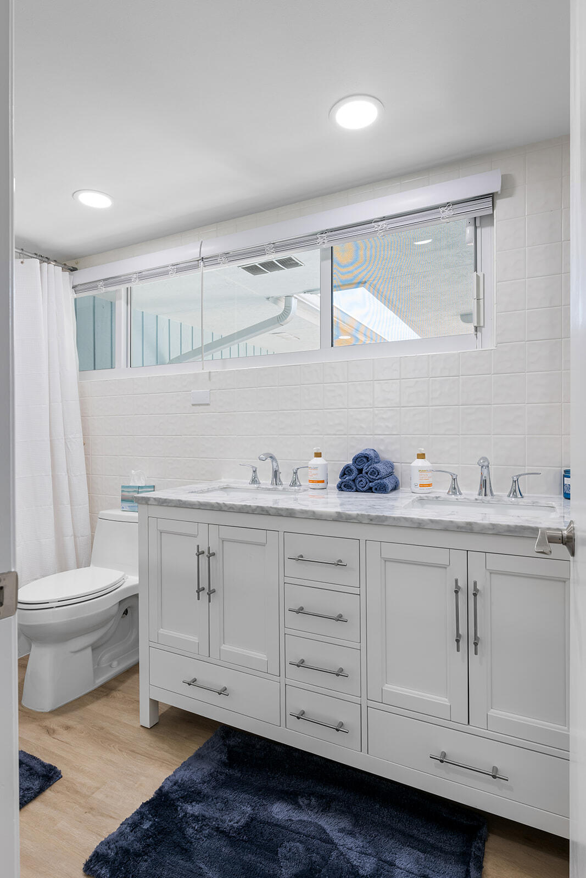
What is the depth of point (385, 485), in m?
1.774
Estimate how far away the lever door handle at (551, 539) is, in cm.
86.1
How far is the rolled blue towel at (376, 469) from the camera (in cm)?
178.8
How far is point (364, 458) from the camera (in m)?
1.802
